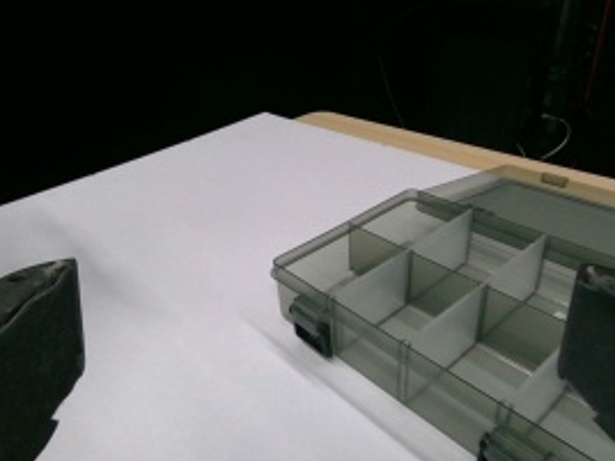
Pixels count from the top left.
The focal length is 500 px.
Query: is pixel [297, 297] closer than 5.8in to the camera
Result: No
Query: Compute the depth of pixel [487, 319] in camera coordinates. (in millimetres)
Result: 267mm
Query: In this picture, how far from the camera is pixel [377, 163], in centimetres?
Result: 49.4cm
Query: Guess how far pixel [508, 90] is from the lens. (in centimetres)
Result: 134.6cm
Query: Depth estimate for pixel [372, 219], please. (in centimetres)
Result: 33.4cm
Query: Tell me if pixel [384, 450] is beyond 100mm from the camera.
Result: Yes
